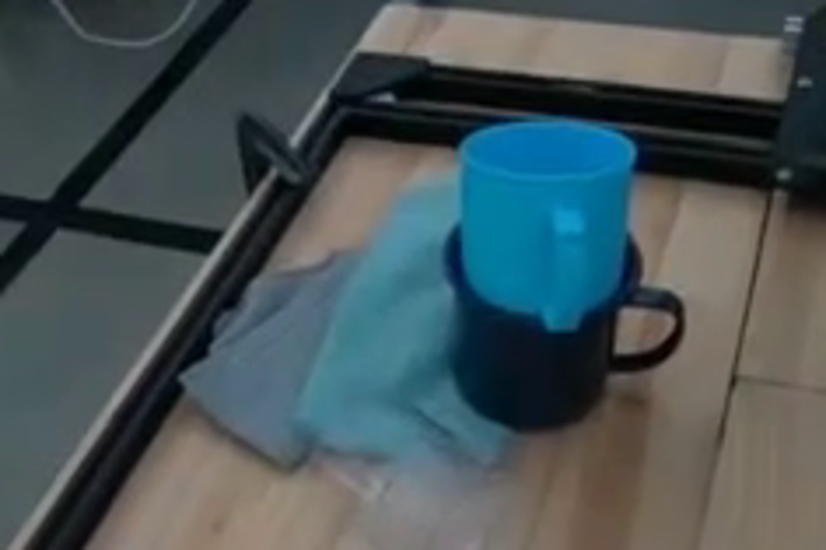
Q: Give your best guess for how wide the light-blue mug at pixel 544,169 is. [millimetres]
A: 82
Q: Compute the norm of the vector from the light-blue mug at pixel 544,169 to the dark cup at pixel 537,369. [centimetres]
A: 10
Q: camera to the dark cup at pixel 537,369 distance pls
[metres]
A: 0.59
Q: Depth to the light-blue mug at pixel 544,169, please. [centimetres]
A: 57
